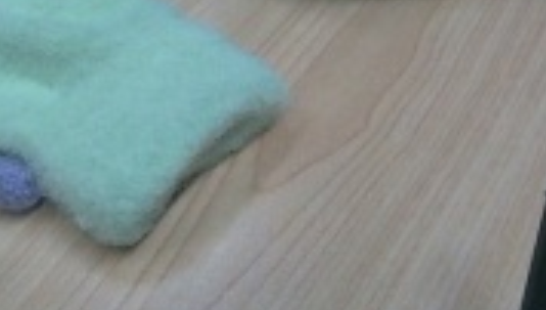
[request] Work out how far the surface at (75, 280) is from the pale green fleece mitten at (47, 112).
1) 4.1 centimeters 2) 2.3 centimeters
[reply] 1
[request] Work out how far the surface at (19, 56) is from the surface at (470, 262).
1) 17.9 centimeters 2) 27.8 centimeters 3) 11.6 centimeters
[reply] 3
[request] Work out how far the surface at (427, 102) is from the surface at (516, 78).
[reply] 2.5 centimeters
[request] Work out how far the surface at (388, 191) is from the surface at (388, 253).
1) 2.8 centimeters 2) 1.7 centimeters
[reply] 2
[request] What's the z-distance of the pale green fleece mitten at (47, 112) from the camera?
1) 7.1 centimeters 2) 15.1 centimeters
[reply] 2
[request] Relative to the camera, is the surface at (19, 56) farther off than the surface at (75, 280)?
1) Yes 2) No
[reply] 1
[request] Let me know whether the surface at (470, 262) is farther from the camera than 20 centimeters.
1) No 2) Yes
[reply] 1
